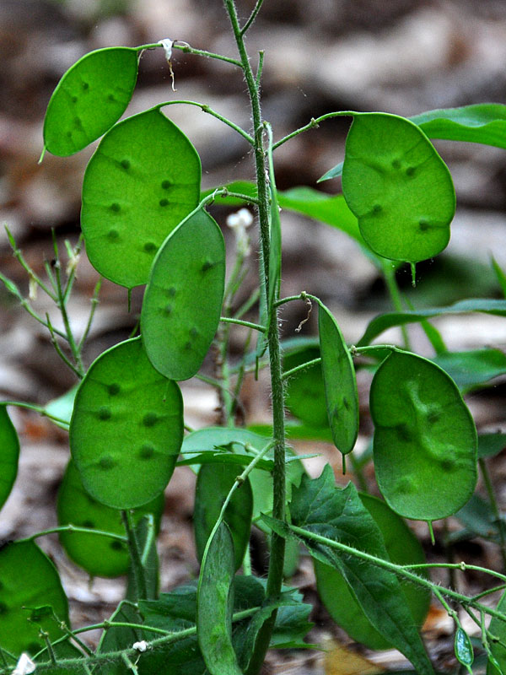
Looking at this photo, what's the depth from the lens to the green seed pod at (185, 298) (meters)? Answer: 0.286 m.
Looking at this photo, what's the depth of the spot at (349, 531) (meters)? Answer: 0.325 m.
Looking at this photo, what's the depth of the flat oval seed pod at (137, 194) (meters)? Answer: 0.309 m.
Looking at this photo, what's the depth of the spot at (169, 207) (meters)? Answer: 0.310 m.
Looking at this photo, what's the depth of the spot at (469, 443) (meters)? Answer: 0.293 m.
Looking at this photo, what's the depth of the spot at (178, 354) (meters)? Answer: 0.286 m.
